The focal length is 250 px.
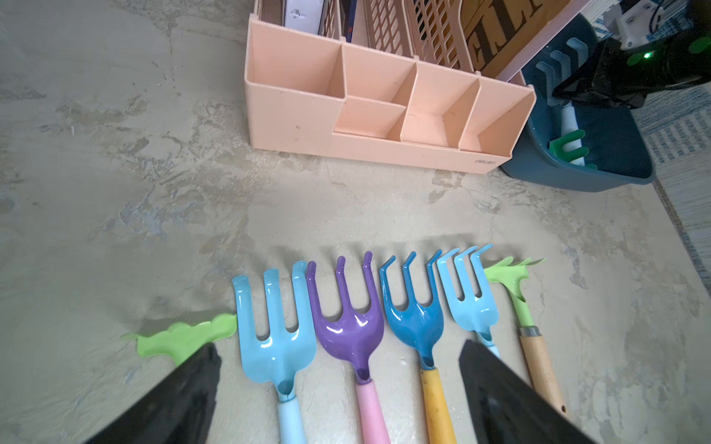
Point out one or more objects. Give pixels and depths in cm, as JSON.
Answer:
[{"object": "pale teal hand rake", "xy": [568, 118], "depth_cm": 42.9}, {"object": "green rake", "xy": [568, 148], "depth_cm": 40.0}]

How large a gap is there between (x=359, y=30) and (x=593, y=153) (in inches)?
17.44

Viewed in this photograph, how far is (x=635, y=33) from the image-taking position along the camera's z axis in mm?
346

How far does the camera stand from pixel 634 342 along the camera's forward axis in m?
0.34

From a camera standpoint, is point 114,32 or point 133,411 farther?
point 114,32

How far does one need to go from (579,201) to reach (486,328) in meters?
0.29

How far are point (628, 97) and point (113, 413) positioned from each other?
66.0 centimetres

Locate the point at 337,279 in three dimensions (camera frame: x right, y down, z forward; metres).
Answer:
(-0.007, 0.062, 0.255)

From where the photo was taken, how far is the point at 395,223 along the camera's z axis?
11.65 inches

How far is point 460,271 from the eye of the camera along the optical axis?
0.29 m

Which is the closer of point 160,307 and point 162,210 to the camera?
point 160,307

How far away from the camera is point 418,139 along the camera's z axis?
1.005 feet

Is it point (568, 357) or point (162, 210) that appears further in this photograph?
point (568, 357)

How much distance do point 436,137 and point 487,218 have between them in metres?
0.12

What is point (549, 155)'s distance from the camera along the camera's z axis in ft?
0.97

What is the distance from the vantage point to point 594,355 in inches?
12.52

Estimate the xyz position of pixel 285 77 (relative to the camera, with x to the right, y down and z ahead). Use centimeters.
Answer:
(-6.0, -13.2, 25.5)

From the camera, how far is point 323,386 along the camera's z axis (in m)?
0.22
